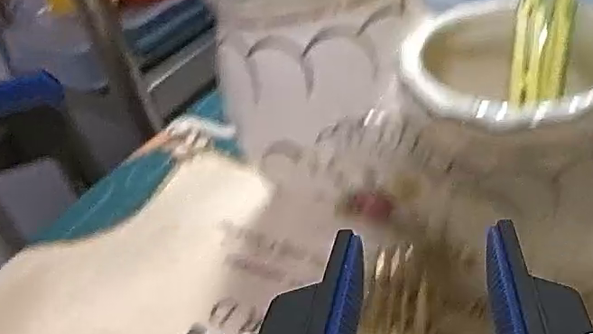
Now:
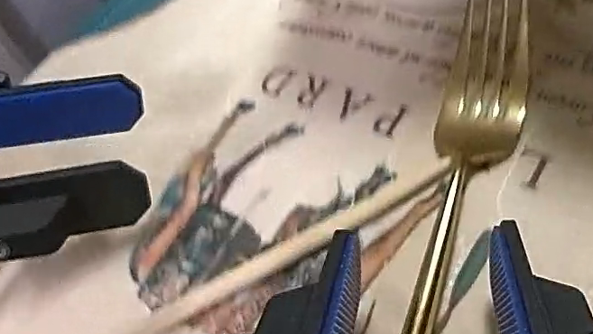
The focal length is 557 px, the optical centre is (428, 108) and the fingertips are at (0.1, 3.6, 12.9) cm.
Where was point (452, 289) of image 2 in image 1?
out of view
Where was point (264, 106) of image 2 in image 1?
[212, 333]
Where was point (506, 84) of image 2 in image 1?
[408, 327]
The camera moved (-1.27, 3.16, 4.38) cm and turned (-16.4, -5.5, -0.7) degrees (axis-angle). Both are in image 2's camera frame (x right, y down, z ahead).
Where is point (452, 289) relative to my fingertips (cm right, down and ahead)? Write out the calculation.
Match in image 1: out of view, so can't triangulate
Depth ≈ 13.9 cm
Right of the camera ≈ 0.6 cm
Down from the camera ≈ 4.7 cm
From the fingertips = (right, down, depth) - fingertips = (0.6, 4.7, 13.9) - (0.1, 3.6, 12.9) = (0.5, 1.1, 1.0) cm
Between the fingers? maybe
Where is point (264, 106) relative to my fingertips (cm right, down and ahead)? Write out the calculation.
Match in image 1: (212, 333)
Lens distortion: too large to triangulate
Depth ≈ 19.3 cm
Right of the camera ≈ -5.9 cm
Down from the camera ≈ -0.1 cm
From the fingertips = (right, down, depth) - fingertips = (-5.9, -0.1, 19.3) - (0.1, 3.6, 12.9) = (-6.0, -3.7, 6.4) cm
Between the fingers? no
